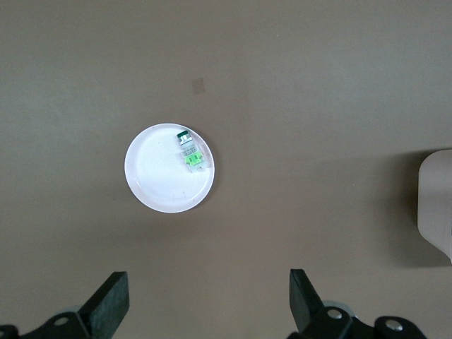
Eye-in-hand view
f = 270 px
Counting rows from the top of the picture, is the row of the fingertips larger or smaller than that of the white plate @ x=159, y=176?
The row number is larger for the fingertips.
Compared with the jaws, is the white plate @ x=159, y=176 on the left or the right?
My answer: left.
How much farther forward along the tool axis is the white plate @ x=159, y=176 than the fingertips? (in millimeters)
Approximately 416 millimeters.
